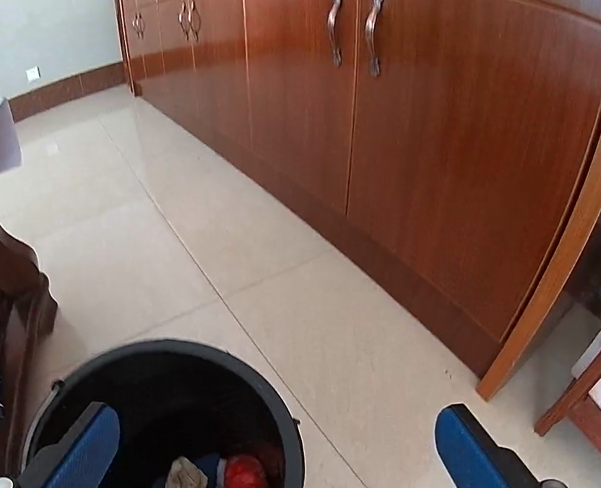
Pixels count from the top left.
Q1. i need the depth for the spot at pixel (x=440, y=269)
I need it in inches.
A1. The distance between the lens and the spot at pixel (x=440, y=269) is 22.7 inches.

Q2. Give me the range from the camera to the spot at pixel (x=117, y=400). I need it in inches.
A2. The spot at pixel (x=117, y=400) has a depth from the camera of 13.1 inches.

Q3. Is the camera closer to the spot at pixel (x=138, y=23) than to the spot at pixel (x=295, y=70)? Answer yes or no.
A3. No.

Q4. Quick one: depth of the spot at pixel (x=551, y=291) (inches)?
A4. The camera is separated from the spot at pixel (x=551, y=291) by 15.7 inches.

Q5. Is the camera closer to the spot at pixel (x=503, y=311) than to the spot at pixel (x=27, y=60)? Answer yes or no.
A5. Yes.

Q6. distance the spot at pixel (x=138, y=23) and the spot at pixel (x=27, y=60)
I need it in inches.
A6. Measured in 3D, the distance from the spot at pixel (x=138, y=23) to the spot at pixel (x=27, y=60) is 44.7 inches.

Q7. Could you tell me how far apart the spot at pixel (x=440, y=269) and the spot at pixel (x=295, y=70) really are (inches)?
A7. As the crow flies, the spot at pixel (x=440, y=269) to the spot at pixel (x=295, y=70) is 18.4 inches.

